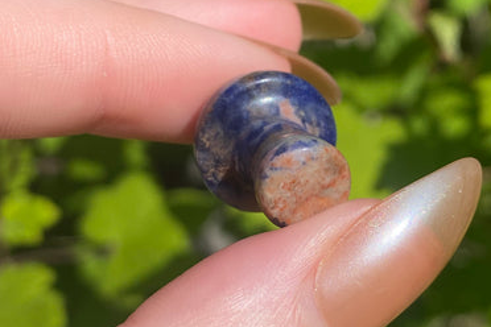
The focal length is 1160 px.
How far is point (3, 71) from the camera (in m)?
0.14
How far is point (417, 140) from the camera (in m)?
0.17
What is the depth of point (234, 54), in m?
0.15
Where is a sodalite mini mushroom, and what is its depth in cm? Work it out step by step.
Location: (271, 148)
Endpoints: (214, 95), (333, 205)
Size in pixels = √((333 − 214)² + (205 − 95)²) = 162 px
Actual size ≈ 1.8 cm
Distance from the camera = focal length × actual size / size in pixels = 1160 × 1.8 / 162 = 12.9 cm
